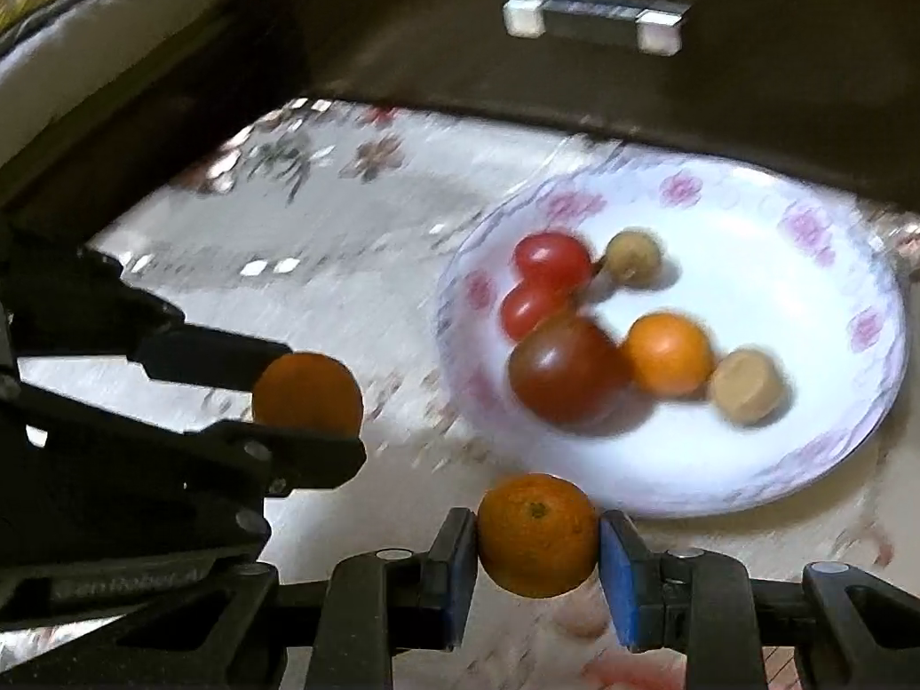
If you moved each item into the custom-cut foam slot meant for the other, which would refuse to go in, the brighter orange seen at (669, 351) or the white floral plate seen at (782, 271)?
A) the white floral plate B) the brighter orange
A) the white floral plate
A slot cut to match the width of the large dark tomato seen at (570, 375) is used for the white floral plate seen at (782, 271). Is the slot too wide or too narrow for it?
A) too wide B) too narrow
B) too narrow
